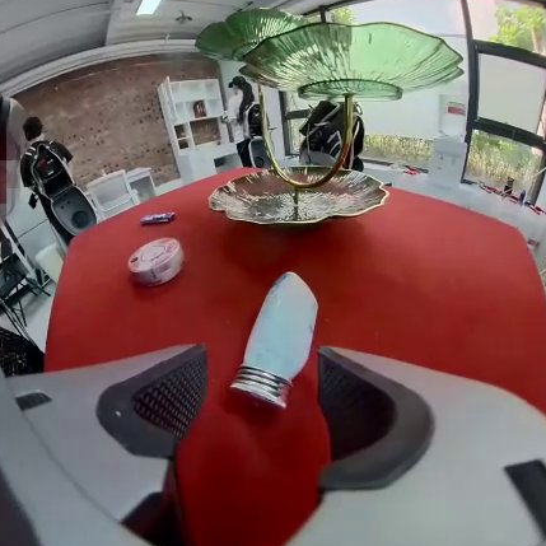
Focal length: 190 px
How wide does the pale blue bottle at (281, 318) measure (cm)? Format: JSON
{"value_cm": 3.8}
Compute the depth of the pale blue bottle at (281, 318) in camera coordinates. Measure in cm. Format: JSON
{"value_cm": 11.3}
